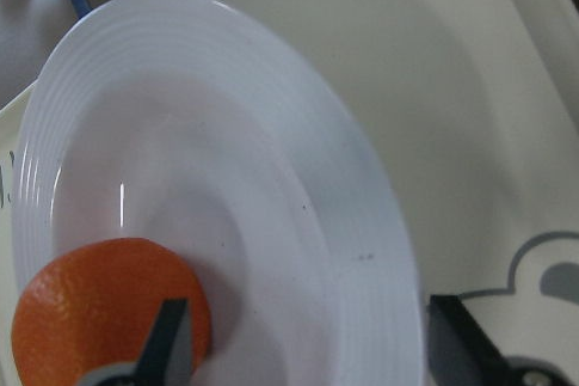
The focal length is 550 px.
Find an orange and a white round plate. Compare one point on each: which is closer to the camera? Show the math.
Orange: pixel (87, 310), depth ≈ 19.7 cm
White round plate: pixel (180, 128), depth ≈ 23.8 cm
Depths: 19.7 < 23.8
Answer: orange
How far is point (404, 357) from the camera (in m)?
0.166
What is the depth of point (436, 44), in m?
0.190
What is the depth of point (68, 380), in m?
0.188
